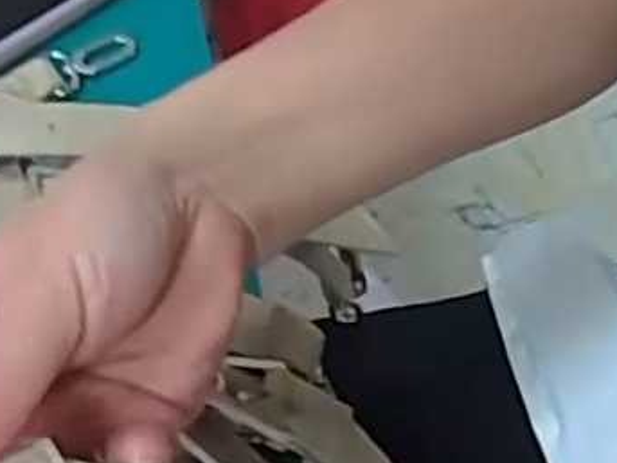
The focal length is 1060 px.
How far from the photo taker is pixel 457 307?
1.898ft

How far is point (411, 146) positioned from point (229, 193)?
6.6 centimetres

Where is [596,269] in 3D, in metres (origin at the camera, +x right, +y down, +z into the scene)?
(0.147, 0.019, 0.540)

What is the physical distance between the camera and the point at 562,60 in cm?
35.3

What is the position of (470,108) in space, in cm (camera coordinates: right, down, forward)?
(5.4, -4.1, 34.5)

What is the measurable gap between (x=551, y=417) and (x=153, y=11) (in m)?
0.263

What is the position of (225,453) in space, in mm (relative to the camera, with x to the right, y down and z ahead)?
(-27, 72, 359)

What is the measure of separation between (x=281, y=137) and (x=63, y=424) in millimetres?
99

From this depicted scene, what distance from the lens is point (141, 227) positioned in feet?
0.912

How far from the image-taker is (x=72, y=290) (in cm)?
26.7

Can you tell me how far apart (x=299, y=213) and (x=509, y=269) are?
0.895 ft

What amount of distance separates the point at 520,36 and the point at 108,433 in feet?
0.589

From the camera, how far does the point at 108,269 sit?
0.270 meters

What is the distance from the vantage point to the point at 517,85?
34.9 centimetres

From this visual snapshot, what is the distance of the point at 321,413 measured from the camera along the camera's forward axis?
393 mm

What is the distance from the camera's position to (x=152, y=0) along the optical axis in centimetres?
50.5

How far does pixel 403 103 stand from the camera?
1.092 ft
